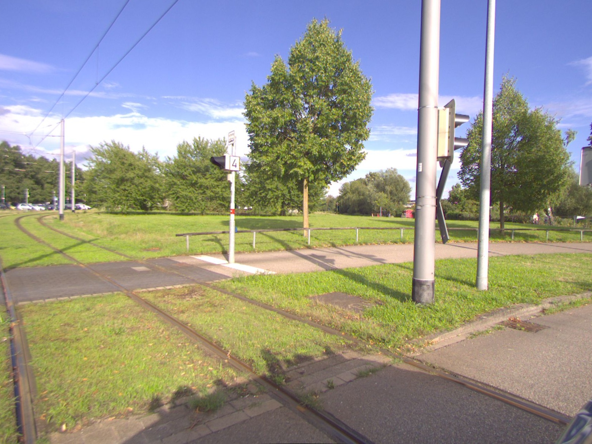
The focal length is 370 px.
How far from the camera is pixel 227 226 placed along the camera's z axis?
21.4 m

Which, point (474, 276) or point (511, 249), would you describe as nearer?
point (474, 276)

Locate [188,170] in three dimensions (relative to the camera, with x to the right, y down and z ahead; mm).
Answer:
(-12113, -5579, 41734)

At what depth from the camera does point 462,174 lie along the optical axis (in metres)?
23.2

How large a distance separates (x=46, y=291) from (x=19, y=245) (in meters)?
8.46

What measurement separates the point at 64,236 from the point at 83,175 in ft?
100

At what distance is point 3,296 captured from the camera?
6238 millimetres

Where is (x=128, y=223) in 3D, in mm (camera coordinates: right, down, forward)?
(-11032, 86, 24588)

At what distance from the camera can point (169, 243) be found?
48.1 feet

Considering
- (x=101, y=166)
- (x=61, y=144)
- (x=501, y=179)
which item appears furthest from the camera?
(x=101, y=166)

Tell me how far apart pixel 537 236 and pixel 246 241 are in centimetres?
1647

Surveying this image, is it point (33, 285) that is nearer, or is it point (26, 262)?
point (33, 285)

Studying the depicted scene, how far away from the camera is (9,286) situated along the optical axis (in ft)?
23.1

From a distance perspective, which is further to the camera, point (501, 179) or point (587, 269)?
point (501, 179)

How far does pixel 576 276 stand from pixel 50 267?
12346mm

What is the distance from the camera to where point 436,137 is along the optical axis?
5.61 m

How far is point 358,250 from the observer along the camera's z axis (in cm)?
1291

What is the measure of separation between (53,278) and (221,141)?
4005 centimetres

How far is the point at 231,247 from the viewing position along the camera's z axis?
12950 millimetres

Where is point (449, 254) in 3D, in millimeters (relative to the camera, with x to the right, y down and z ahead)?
(5301, 1064, 12573)

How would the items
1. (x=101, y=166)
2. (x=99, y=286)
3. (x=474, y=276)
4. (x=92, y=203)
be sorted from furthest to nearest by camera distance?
(x=101, y=166), (x=92, y=203), (x=474, y=276), (x=99, y=286)

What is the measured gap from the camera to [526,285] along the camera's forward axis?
22.8 feet

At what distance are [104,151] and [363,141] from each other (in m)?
37.1
